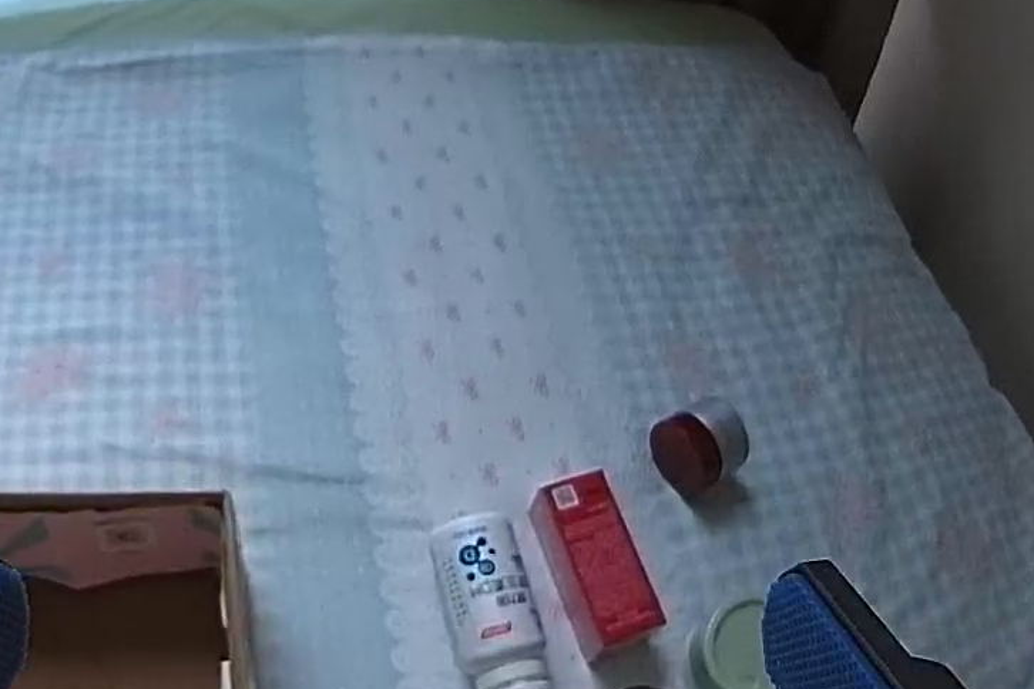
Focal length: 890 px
**Question:** To have a horizontal scan of the image reach the green jar seen at (735, 655) before the white bottle seen at (489, 608), should it begin at the right or left edge?
**Answer:** right

**Question:** Drag the red-lidded tin seen at (700, 444) horizontally toward the nearest side edge of the frame. Which of its sides is at the back, left or right?
**Answer:** left

**Question:** Which side edge, right or left, would the green jar seen at (735, 655) leave the frame through if it took the longest horizontal path out?
**Answer:** left

**Question:** If this photo were printed across a two-page spread, which page would the red-lidded tin seen at (700, 444) be on, left or right?
**Answer:** right

